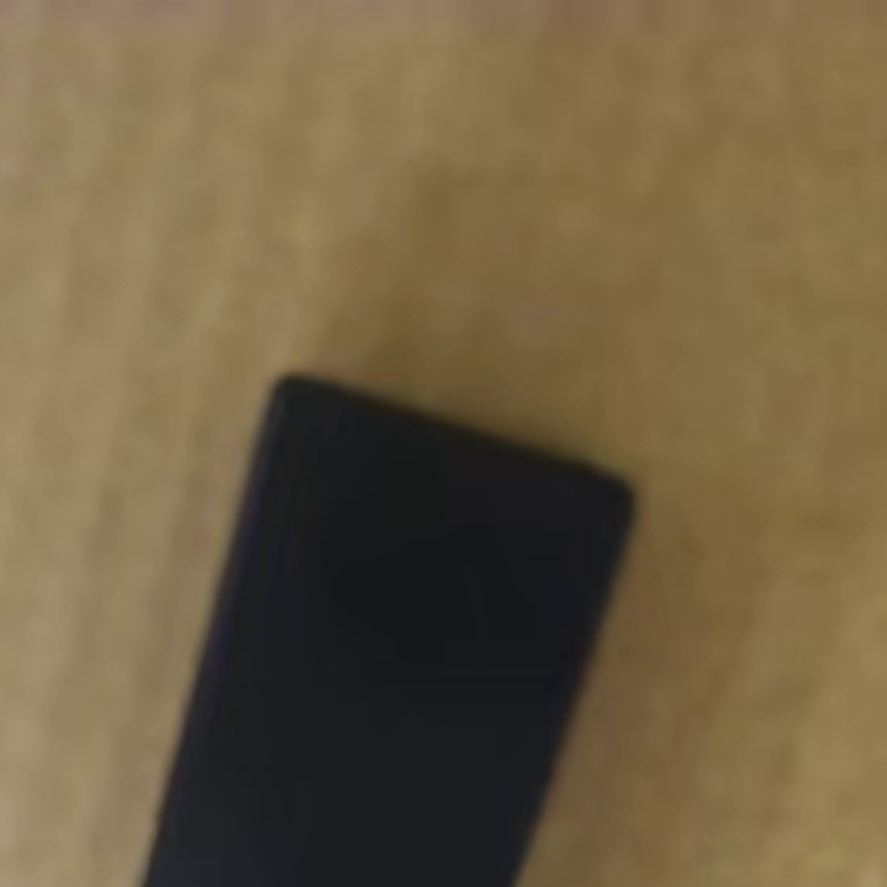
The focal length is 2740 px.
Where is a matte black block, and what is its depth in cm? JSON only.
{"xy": [414, 584], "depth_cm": 15.1}
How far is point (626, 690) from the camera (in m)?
0.170
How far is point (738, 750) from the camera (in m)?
0.172
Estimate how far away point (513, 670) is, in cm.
15.2
